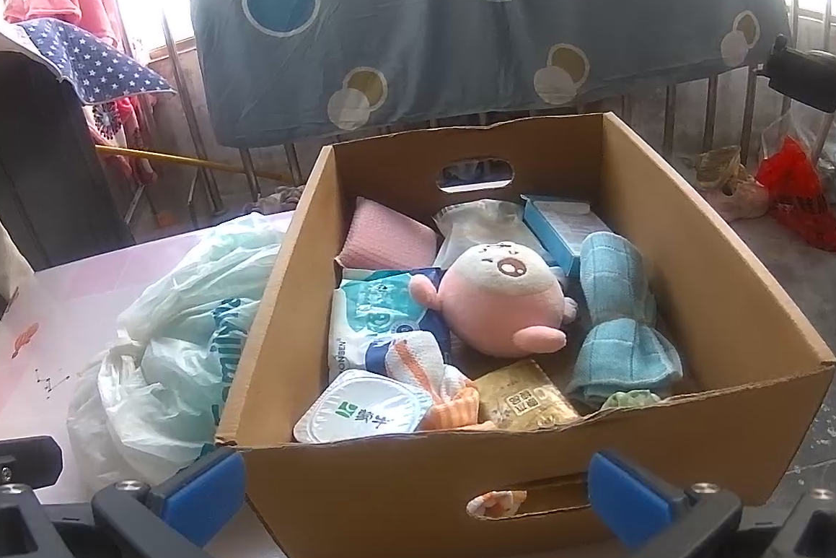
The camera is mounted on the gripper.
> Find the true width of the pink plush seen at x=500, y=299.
roughly 0.099 m
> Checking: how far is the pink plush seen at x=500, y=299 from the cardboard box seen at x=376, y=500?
roughly 0.178 m
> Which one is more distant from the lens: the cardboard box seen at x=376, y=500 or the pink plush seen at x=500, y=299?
the pink plush
